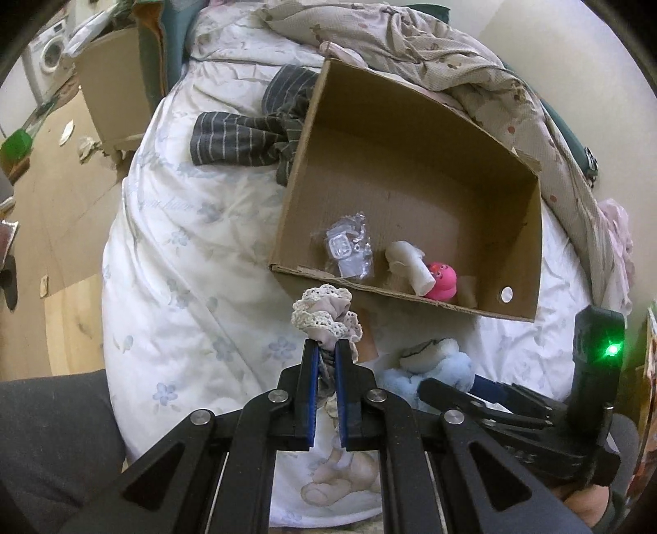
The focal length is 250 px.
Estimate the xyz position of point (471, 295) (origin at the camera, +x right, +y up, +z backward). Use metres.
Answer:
(0.184, -0.020, -0.283)

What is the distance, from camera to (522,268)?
239 millimetres

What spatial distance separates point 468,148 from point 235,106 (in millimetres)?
328

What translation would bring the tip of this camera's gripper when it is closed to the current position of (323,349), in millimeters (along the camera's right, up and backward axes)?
(-1, -1, 4)

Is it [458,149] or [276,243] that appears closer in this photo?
[276,243]

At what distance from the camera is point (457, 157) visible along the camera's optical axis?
24.9cm

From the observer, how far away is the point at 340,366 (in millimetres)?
101

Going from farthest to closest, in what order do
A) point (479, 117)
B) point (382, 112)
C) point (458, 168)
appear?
1. point (479, 117)
2. point (458, 168)
3. point (382, 112)

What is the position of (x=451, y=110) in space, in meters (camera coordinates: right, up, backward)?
(0.118, 0.159, -0.178)

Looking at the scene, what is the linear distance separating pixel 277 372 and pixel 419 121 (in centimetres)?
27.8

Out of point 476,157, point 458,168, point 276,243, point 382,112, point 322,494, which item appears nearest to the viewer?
point 276,243

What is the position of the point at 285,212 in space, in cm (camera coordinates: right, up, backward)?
(-2.4, 4.0, -14.8)

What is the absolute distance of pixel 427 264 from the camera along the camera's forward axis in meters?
0.279

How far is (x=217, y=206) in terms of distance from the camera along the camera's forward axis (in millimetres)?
242

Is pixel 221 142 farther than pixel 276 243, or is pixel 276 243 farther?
pixel 221 142

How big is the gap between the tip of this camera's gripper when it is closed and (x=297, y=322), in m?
0.021

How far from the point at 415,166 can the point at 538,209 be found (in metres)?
0.168

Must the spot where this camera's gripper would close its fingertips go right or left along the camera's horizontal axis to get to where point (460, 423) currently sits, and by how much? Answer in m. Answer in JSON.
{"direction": "right", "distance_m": 0.040}

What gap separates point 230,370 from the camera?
7.71 inches

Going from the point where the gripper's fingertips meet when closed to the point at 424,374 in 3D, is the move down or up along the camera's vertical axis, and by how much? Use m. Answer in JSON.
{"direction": "down", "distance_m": 0.050}

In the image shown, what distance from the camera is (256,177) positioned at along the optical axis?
268mm

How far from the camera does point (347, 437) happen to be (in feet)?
0.214

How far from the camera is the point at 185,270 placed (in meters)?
0.210

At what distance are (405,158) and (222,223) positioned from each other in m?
0.228

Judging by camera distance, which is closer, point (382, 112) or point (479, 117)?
point (382, 112)

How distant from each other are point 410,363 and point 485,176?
0.255 m

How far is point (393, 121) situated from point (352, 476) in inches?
13.92
